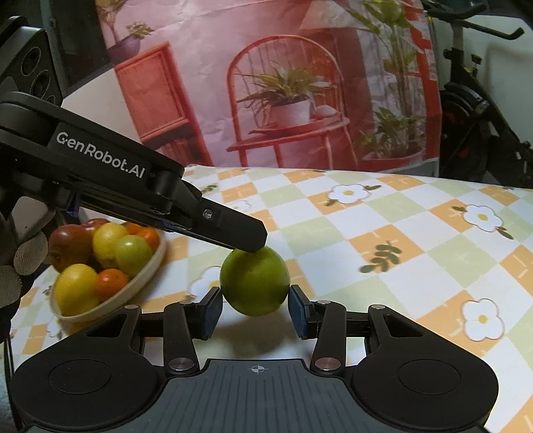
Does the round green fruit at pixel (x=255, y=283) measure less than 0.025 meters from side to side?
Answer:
No
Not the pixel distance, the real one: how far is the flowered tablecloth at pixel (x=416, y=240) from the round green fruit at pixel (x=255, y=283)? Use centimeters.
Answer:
17.2
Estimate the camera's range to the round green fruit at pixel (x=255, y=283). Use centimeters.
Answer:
12.7
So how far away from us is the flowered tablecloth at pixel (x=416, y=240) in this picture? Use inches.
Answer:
7.9
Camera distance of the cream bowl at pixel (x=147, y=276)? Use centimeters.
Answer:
23.9
